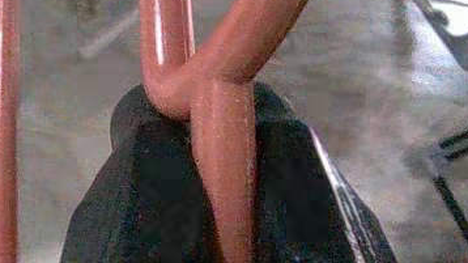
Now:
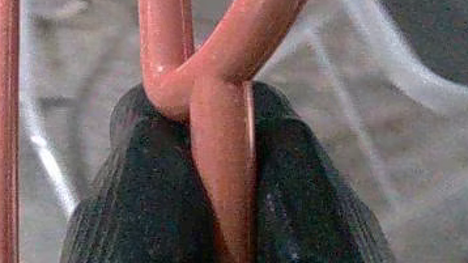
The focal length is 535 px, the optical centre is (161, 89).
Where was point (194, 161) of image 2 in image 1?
on the gripper
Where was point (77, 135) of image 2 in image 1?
out of view
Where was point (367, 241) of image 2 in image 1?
on the gripper
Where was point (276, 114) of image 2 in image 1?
on the gripper
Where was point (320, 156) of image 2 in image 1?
on the gripper
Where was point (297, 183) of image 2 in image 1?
on the gripper
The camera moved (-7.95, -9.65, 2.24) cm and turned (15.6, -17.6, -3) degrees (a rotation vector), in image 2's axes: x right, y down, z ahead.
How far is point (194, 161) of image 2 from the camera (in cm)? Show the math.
In image 1: it moves with the camera, so can't triangulate
Depth ≈ 6.9 cm
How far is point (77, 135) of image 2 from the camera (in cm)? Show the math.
In image 1: out of view, so can't triangulate
Depth ≈ 94.2 cm
